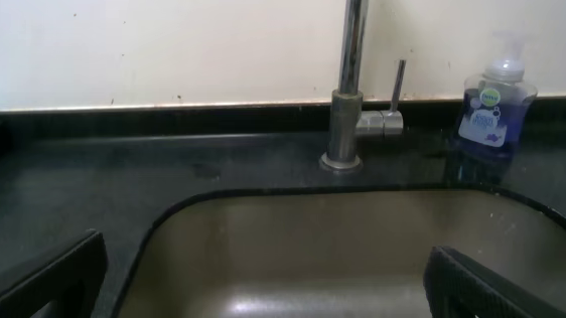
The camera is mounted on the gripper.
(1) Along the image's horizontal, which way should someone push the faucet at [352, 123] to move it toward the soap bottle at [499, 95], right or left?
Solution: right
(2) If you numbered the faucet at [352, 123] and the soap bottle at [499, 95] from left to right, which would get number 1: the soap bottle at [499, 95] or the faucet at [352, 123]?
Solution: the faucet
